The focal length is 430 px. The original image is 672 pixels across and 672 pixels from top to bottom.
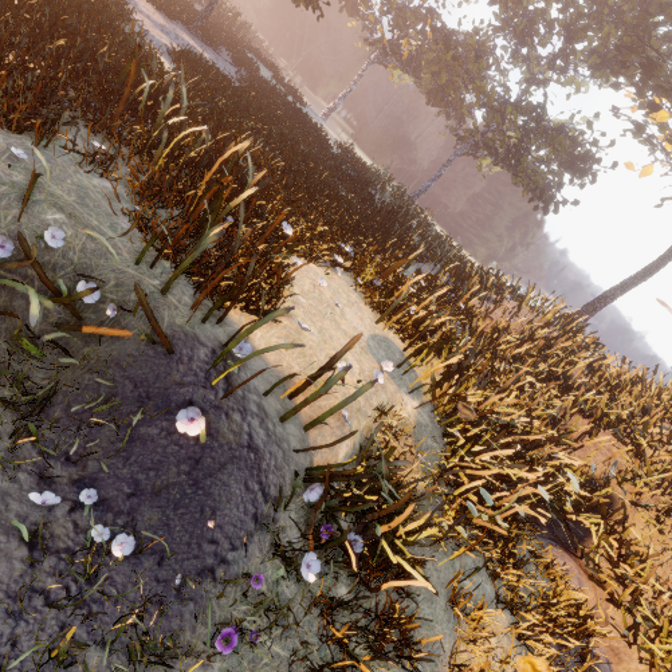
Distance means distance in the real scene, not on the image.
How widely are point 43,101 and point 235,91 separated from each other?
900 centimetres

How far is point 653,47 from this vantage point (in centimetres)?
2461

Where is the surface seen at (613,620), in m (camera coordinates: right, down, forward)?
(5.65, 5.81, 8.52)

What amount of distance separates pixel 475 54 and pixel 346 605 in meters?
30.3

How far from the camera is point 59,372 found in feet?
14.2

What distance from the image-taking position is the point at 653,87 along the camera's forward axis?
2337 centimetres

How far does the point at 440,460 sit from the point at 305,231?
5.07 metres

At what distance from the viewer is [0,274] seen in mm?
3969

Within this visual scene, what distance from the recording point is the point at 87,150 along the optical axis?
5.97 meters

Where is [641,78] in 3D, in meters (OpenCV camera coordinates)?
(17.65, -14.78, 26.03)

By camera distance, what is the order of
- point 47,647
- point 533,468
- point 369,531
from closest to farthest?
point 47,647, point 369,531, point 533,468

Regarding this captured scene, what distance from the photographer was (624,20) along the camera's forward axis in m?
25.3

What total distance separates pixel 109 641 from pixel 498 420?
7.48 metres

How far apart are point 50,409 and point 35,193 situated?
7.40ft

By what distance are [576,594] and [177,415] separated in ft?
26.7

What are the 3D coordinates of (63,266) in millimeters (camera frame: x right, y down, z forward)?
(-2830, -711, 4456)

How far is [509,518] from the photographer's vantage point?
25.7ft

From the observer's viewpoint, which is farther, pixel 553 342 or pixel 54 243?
pixel 553 342

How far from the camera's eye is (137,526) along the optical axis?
12.4 ft

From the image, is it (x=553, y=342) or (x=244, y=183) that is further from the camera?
(x=553, y=342)

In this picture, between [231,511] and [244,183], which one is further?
[244,183]

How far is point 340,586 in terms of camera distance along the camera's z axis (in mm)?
4610

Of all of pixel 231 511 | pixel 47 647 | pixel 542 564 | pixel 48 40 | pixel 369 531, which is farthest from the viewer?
pixel 542 564
